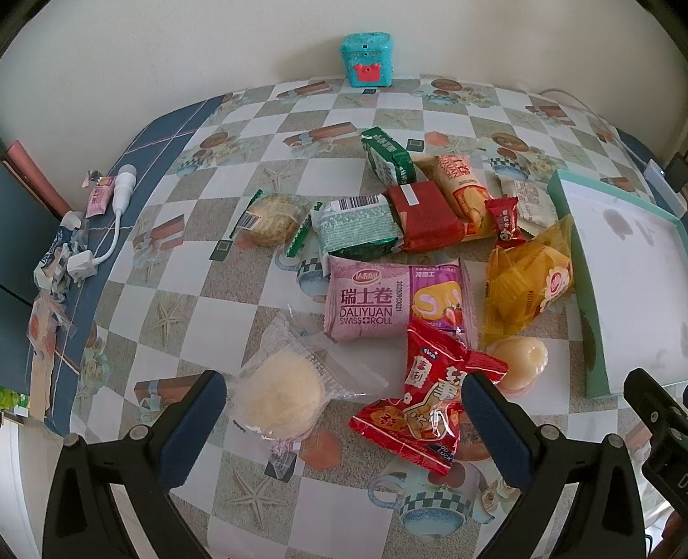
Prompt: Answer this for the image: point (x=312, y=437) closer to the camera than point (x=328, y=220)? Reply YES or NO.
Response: YES

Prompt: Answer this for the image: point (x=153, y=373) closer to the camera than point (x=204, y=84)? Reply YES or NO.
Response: YES

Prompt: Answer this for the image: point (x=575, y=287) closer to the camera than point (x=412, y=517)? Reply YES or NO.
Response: NO

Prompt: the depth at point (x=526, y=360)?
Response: 141 mm

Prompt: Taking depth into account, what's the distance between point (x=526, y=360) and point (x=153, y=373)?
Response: 303 mm

